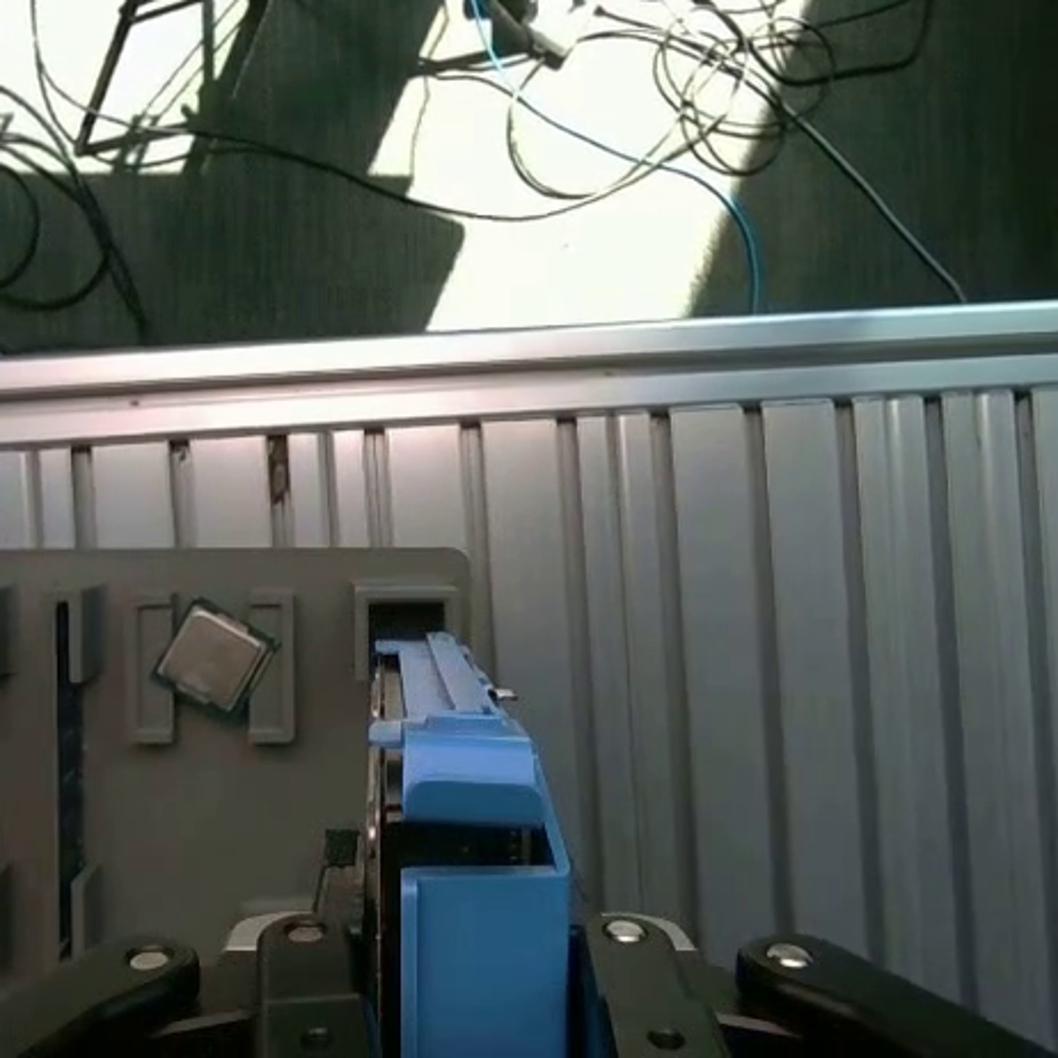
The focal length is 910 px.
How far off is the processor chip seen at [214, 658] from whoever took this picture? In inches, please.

Its depth is about 13.9 in.

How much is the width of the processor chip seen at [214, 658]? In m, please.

Roughly 0.035 m.

